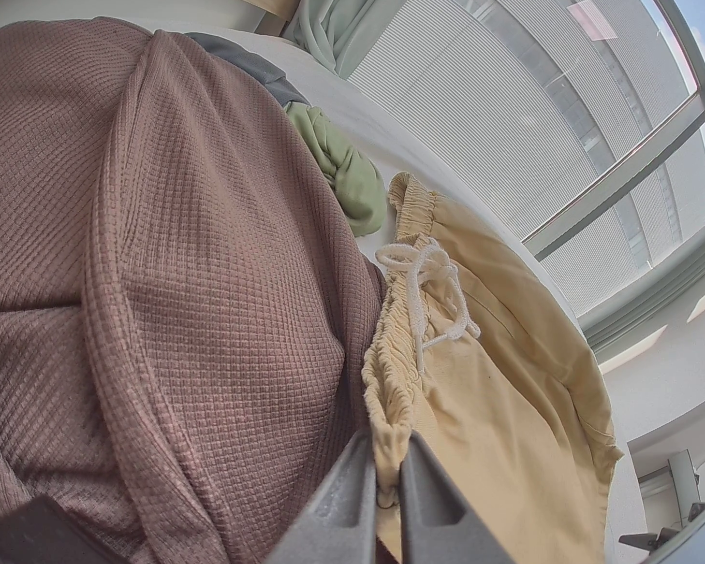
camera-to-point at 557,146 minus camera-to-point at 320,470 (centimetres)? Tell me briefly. About 81.9 cm.
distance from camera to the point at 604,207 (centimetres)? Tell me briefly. About 89.6 cm from the camera.
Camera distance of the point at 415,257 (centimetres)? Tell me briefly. Estimated at 15.4 cm.
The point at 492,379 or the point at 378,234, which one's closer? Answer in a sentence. The point at 492,379 sits closer.
